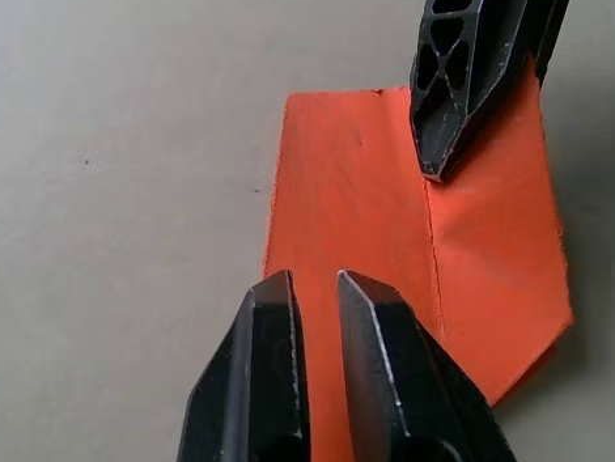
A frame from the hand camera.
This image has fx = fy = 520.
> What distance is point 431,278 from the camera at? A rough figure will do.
5 in
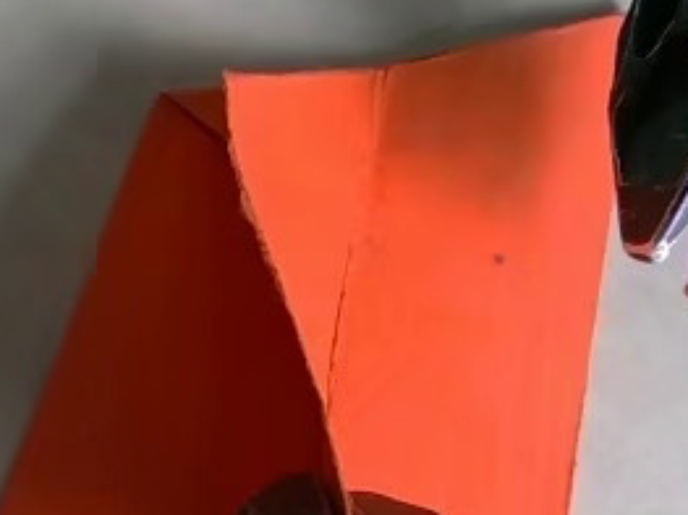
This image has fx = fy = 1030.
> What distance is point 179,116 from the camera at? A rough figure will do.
5 in
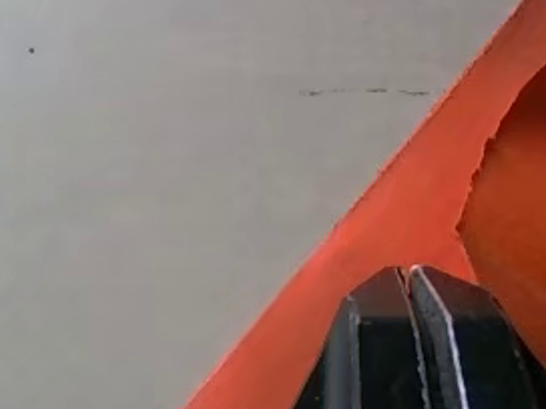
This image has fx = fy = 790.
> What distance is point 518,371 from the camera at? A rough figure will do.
3 in
